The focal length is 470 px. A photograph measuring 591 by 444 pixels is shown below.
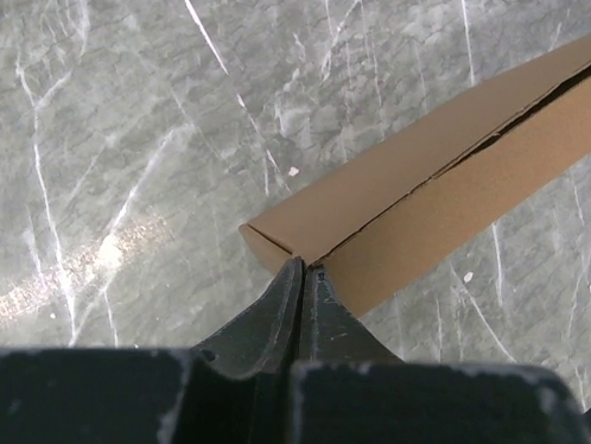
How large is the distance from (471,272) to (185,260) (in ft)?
0.635

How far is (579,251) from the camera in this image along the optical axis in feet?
1.102

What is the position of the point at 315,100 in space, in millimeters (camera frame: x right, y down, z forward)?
(13, -81, 309)

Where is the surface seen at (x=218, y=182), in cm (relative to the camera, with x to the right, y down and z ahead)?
(-4.8, -2.5, 29.5)

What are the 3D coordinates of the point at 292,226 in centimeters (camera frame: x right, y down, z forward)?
(-0.1, 0.2, 22.0)

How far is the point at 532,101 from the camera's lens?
0.188 meters

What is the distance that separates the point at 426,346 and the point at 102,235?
0.717 ft

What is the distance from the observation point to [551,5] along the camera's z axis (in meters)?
0.346

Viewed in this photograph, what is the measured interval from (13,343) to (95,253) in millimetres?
65

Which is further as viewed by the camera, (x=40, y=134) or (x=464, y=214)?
(x=40, y=134)

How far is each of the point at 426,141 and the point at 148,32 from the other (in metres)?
0.187

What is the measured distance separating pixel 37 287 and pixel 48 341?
3.1cm

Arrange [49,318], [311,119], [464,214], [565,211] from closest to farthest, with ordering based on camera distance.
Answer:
[464,214] < [49,318] < [311,119] < [565,211]

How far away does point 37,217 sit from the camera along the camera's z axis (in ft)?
0.908

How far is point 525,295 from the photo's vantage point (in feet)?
1.070

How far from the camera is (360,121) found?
31.3cm

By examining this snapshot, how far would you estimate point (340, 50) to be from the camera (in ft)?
1.031

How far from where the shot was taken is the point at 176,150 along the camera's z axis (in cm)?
29.2

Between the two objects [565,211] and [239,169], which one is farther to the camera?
[565,211]

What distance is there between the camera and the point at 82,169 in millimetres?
282

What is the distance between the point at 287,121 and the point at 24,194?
0.531 ft

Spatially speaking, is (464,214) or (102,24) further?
(102,24)

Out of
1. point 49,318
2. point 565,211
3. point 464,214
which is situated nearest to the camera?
point 464,214
